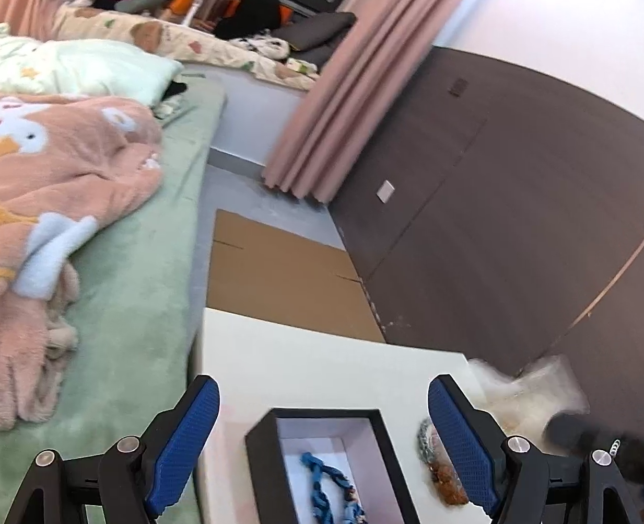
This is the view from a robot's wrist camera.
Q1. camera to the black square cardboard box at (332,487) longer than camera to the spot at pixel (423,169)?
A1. no

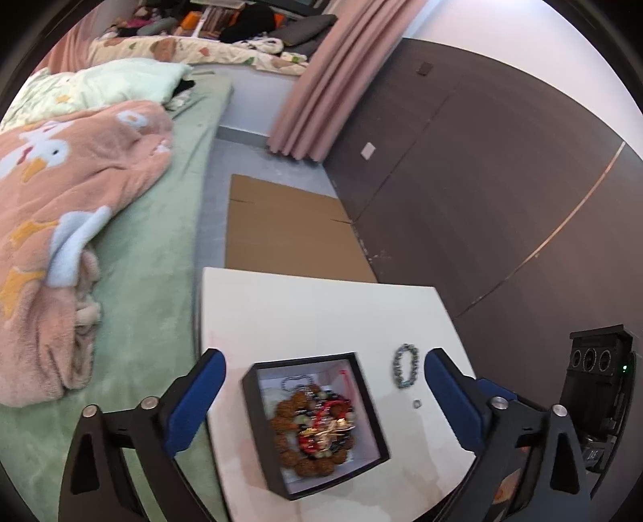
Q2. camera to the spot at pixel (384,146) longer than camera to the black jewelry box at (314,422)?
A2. yes

